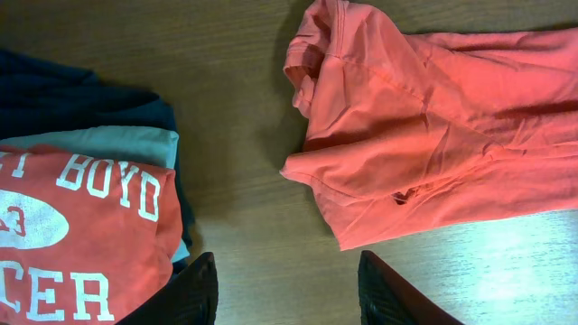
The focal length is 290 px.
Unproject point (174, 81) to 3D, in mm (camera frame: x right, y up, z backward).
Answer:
(-137, 96, -347)

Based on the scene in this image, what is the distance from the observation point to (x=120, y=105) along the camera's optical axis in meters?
0.332

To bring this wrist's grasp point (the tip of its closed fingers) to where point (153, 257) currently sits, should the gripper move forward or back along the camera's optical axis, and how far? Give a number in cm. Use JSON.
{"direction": "forward", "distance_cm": 17.5}

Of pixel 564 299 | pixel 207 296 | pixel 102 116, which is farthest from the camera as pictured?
pixel 564 299

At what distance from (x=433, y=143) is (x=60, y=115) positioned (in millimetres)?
423

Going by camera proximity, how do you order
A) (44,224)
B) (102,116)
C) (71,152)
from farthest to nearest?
(102,116), (71,152), (44,224)

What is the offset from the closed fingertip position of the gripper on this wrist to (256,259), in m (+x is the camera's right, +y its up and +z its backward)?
(-0.043, -0.091, -0.282)

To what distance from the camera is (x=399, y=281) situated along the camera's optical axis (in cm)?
7.2

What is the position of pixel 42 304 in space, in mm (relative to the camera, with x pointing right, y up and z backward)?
(-224, -129, -264)

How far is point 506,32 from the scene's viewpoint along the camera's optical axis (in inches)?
12.65

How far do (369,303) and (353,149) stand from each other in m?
0.250

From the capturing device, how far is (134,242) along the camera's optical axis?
0.261 m

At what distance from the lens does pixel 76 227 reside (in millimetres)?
251

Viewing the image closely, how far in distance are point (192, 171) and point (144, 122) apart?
0.263ft

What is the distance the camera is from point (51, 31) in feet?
1.132

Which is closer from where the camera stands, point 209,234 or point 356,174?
point 356,174

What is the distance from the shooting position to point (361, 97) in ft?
1.049

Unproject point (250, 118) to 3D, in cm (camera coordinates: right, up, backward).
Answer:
(-4.7, 5.2, -35.0)

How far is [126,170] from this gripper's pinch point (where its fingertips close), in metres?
0.221

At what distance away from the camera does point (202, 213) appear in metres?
0.371

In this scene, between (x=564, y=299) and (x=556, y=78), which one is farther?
(x=564, y=299)

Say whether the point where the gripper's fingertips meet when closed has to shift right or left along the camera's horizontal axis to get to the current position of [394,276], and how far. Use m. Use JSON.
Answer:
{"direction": "right", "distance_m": 0.028}

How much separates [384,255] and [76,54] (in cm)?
45.0

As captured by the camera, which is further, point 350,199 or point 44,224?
point 350,199

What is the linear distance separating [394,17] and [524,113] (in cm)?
18.6

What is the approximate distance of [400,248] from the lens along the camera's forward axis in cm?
36.6

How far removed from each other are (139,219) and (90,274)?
0.066 metres
